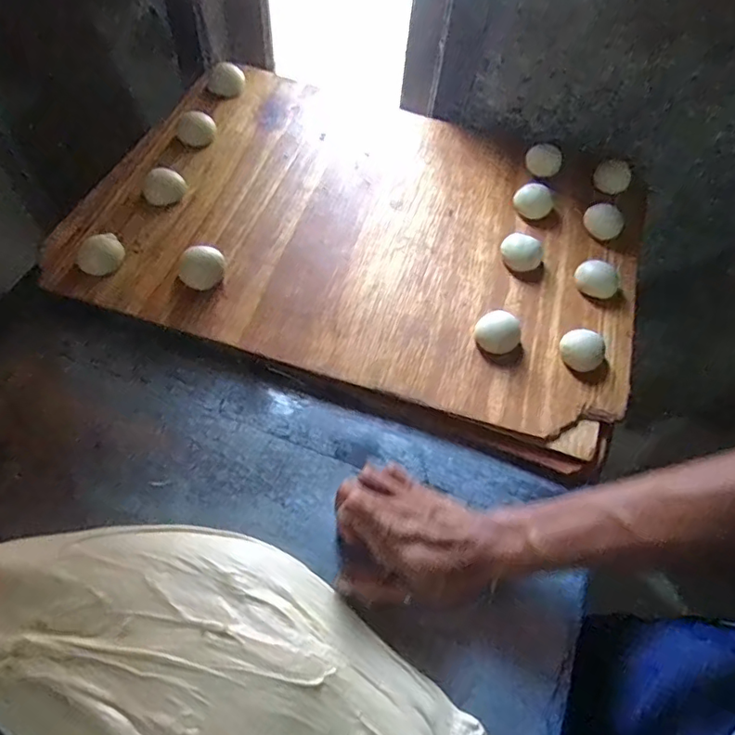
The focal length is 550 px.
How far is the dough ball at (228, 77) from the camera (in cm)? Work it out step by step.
Endpoints: (207, 80), (245, 80)
True span ≈ 5.0 cm
Span in pixels = 245 − 207 = 38 px
Depth = focal length × true span ÷ span in pixels = 550 × 5.0 ÷ 38 = 72.4 cm
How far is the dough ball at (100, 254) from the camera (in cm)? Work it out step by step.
Endpoints: (76, 254), (125, 254)
True span ≈ 5.0 cm
Span in pixels = 125 − 76 = 49 px
Depth = focal length × true span ÷ span in pixels = 550 × 5.0 ÷ 49 = 56.1 cm
